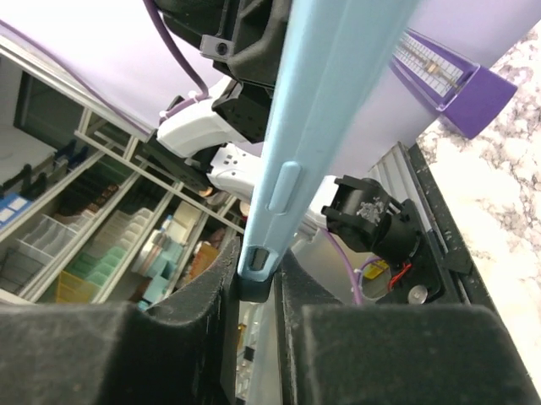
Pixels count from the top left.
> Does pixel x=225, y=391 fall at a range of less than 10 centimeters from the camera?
yep
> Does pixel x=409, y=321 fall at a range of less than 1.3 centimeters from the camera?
nope
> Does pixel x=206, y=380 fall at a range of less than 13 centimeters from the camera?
yep
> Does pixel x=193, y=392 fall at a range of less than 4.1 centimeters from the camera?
nope
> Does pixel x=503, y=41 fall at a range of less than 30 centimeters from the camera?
nope
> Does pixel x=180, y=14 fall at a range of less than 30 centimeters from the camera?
yep
